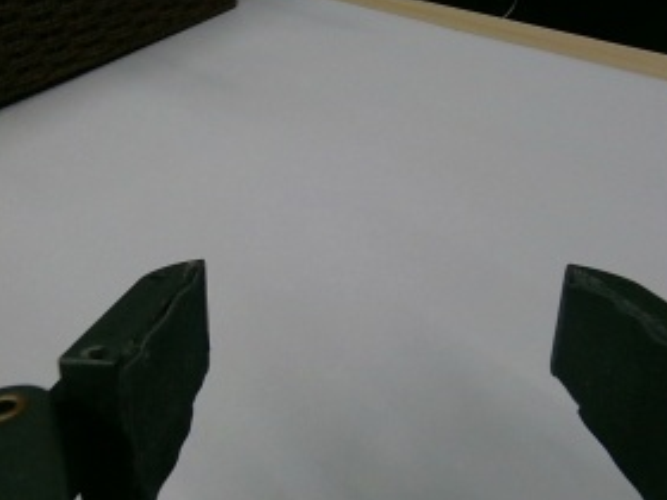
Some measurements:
- Checking: how far is the spot at x=44, y=298 from my camera right now?
a: 24.8 cm
b: 60.9 cm
c: 38.9 cm
- a
- Check whether the distance from the camera to the spot at x=446, y=246 is below 50 cm.
a: Yes
b: No
- a
- Measure the spot at x=406, y=294 to the spot at x=208, y=3, straight line.
a: 37.9 cm
b: 66.9 cm
c: 118.4 cm
d: 21.4 cm
- a
- How far is the spot at x=439, y=451 away from the spot at x=44, y=298?
a: 37.5 cm
b: 19.5 cm
- b
